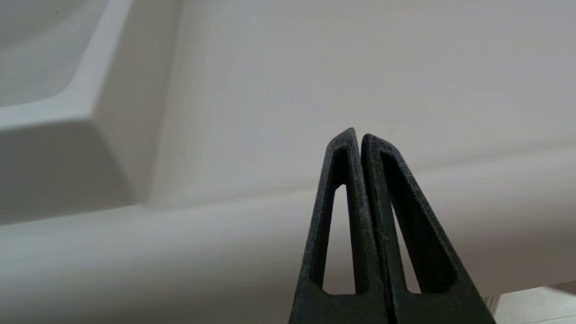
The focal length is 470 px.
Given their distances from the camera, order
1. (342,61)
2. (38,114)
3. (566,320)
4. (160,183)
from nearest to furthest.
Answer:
(38,114), (160,183), (342,61), (566,320)

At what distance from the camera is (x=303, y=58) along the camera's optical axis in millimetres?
304

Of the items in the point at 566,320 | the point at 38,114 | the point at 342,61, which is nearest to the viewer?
the point at 38,114

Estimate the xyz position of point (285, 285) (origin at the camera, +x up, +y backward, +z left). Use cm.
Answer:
(-5.4, -20.3, 0.1)

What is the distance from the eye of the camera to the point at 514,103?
0.246 m

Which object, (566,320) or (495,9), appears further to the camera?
(566,320)

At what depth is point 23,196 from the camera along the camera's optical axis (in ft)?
0.705

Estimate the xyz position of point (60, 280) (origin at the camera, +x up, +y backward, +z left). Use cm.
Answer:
(-5.0, -20.3, 9.5)

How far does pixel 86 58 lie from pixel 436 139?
0.175m

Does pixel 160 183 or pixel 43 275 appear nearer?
pixel 43 275

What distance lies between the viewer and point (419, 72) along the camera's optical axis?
27.7cm

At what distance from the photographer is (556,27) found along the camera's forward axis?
291 mm

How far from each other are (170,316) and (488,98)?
0.650ft

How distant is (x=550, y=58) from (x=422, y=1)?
0.107m

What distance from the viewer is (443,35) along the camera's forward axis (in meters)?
0.303

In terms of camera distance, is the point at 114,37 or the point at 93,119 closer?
the point at 93,119

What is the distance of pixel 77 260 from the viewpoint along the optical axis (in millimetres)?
205

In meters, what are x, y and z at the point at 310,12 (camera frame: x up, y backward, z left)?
(0.111, -0.348, -0.017)

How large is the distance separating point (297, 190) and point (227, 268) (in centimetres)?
4.6

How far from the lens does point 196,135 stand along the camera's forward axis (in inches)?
10.30

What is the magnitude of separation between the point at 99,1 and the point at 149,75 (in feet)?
0.732

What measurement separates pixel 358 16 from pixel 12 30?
33.6cm

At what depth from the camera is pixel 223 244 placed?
0.201m
